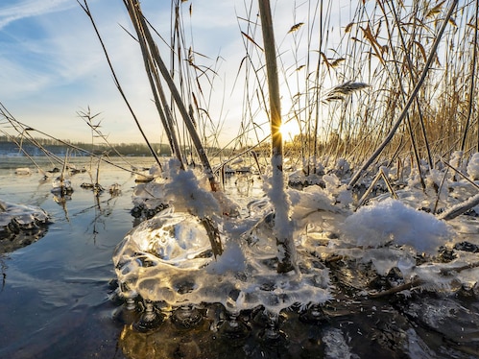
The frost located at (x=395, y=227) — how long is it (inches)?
about 4.7 in
